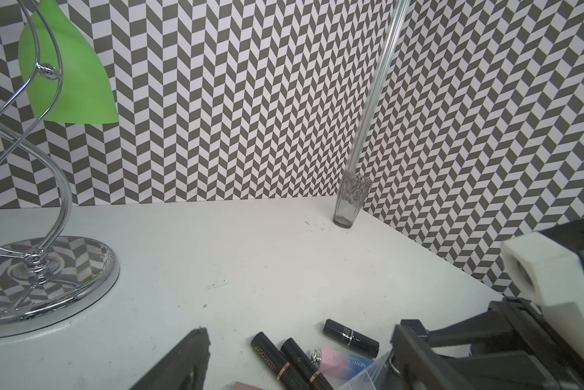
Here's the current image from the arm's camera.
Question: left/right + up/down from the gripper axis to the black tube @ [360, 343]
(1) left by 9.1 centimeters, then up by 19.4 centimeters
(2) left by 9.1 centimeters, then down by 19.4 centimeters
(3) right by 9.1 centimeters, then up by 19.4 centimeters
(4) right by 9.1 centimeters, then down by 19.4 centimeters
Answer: (4)

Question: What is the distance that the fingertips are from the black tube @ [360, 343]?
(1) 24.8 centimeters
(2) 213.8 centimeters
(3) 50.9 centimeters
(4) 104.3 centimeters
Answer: (1)

